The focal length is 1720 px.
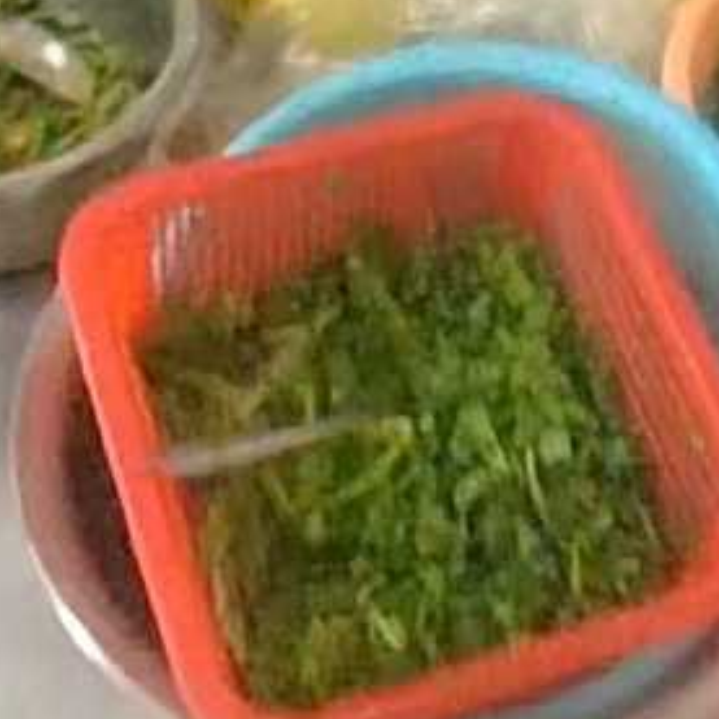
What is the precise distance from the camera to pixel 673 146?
0.641 m

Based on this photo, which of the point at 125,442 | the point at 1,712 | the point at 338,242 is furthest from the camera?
the point at 1,712

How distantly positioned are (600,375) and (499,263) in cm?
6.1

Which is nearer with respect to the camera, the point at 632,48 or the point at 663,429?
the point at 663,429

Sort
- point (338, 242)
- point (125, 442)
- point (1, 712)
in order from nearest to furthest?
point (125, 442)
point (338, 242)
point (1, 712)

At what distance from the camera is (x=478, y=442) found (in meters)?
0.635

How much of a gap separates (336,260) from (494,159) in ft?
0.251

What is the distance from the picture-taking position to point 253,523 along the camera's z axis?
2.102ft

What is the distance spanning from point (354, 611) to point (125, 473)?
97 mm

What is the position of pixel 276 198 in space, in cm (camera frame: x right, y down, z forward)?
(-3.2, -6.3, 66.9)

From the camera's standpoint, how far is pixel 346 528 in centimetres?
62.3

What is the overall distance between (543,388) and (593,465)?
0.035 meters

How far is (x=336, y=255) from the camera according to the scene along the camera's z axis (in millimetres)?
686

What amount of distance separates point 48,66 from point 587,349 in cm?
37.0

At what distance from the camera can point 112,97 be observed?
93.2 cm

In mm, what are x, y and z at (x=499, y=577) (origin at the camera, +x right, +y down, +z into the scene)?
(51, 78, 629)

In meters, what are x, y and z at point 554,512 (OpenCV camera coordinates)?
(0.072, 0.056, 0.636)

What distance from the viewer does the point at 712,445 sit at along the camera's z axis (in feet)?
2.022

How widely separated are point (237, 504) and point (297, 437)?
0.107 feet

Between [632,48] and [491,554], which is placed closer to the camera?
[491,554]

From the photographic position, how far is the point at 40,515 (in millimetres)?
614

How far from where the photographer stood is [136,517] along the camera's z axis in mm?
578

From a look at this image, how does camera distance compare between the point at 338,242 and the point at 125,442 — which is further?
the point at 338,242
